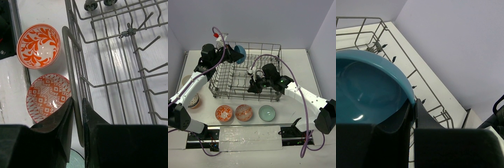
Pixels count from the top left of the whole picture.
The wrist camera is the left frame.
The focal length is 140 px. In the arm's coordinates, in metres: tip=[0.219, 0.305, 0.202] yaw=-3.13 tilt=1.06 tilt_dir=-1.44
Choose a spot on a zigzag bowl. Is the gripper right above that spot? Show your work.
Zigzag bowl: pixel (48, 98)
Spot straight below the gripper: (97, 104)
Offset right in the image ≈ -0.124 m
Offset up in the image ≈ 0.014 m
Image right, in the arm's axes = (cos(yaw), sin(yaw)) = (cos(-3.13), sin(-3.13)) = (-1.000, -0.012)
Image up, in the arm's axes = (-sin(yaw), cos(yaw)) = (0.012, -1.000)
Move = offset right × image right + offset up × image up = -0.124 × (-1.000, -0.012) + 0.014 × (0.012, -1.000) = (0.124, -0.013) m
Target = tip + move = (0.219, 0.305) + (0.124, -0.013) = (0.343, 0.292) m
Distance to move = √(0.124² + (-0.013)²) = 0.125 m
Lined up (within 0.02 m)? 0.125 ≥ 0.02, so no
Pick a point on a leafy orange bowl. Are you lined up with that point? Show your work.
Leafy orange bowl: pixel (38, 45)
Spot straight below the gripper: (97, 104)
Offset right in the image ≈ -0.158 m
Offset up in the image ≈ 0.157 m
Image right, in the arm's axes = (cos(yaw), sin(yaw)) = (cos(-3.13), sin(-3.13)) = (-1.000, -0.012)
Image up, in the arm's axes = (-sin(yaw), cos(yaw)) = (0.012, -1.000)
Move = offset right × image right + offset up × image up = -0.158 × (-1.000, -0.012) + 0.157 × (0.012, -1.000) = (0.160, -0.155) m
Target = tip + move = (0.219, 0.305) + (0.160, -0.155) = (0.379, 0.150) m
Distance to move = √(0.160² + (-0.155)²) = 0.223 m
Lined up (within 0.02 m)? 0.223 ≥ 0.02, so no
